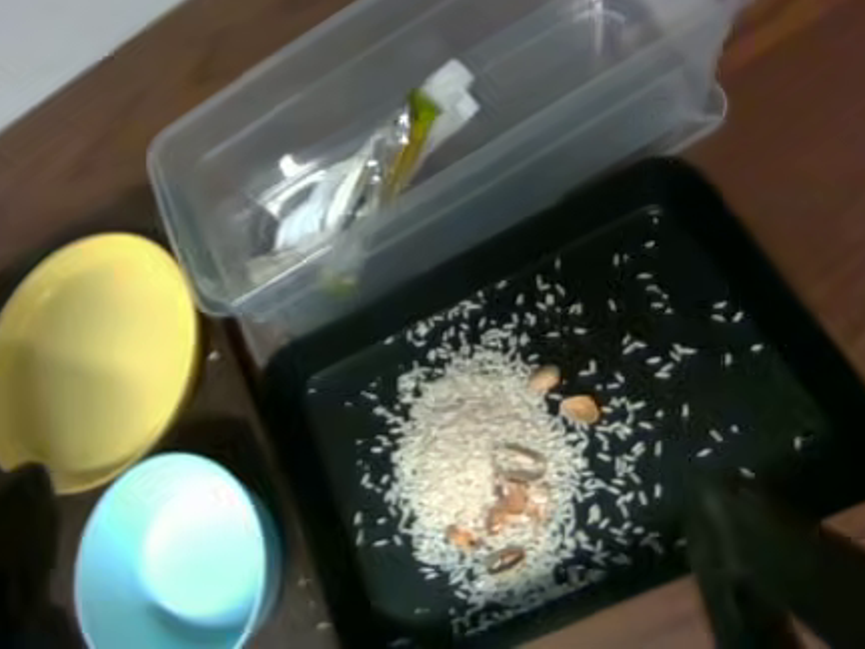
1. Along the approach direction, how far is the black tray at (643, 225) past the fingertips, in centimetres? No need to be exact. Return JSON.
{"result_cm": 28}
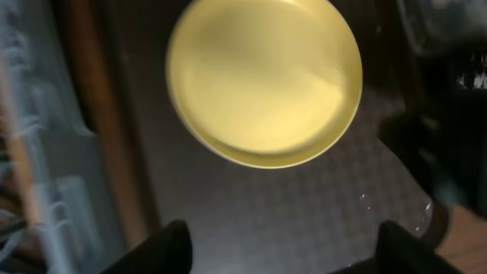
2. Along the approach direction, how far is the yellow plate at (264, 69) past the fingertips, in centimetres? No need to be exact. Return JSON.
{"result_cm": 24}
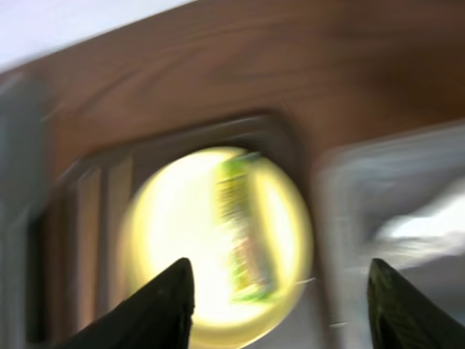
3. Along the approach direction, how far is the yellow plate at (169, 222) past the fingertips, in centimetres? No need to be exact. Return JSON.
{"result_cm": 21}
